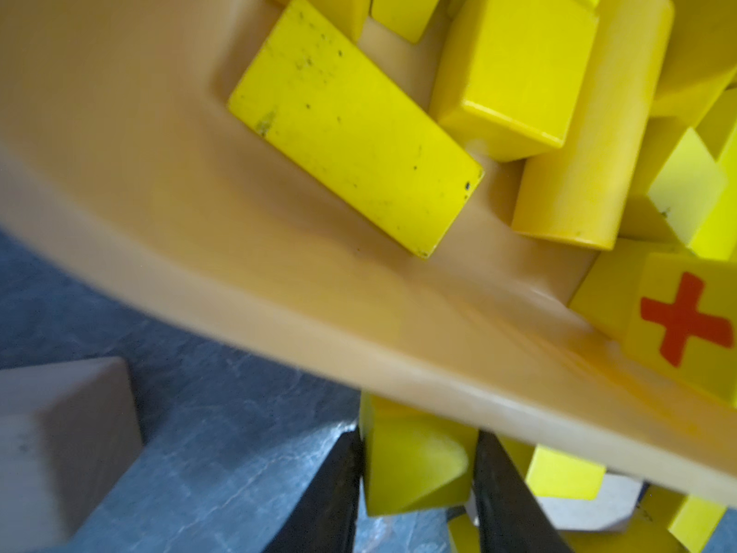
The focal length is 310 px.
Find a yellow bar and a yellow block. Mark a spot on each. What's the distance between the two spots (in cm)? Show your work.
Yellow bar: at (576, 181), depth ≈ 8.3 cm
Yellow block: at (312, 97), depth ≈ 7.4 cm
Difference in the image plane ≈ 7.0 cm
Depth difference = 8.3 - 7.4 = 0.9 cm
Total distance = sqrt(difference in the image plane^2 + depth difference^2) = sqrt(7.0^2 + 0.9^2) = 7.1 cm
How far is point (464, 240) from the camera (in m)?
0.105
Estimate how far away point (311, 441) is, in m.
0.107
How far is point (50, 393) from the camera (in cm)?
6.9
